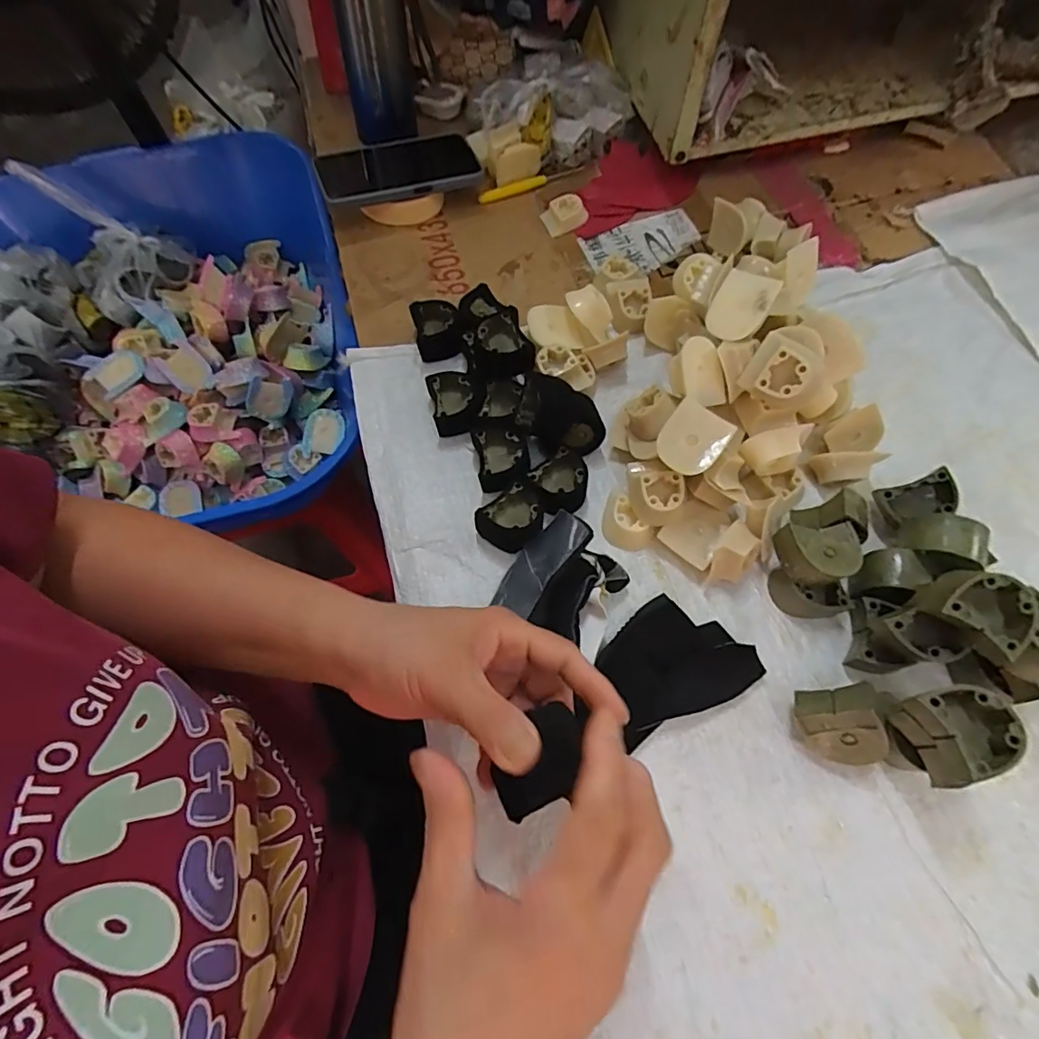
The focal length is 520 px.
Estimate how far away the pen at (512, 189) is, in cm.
56.6
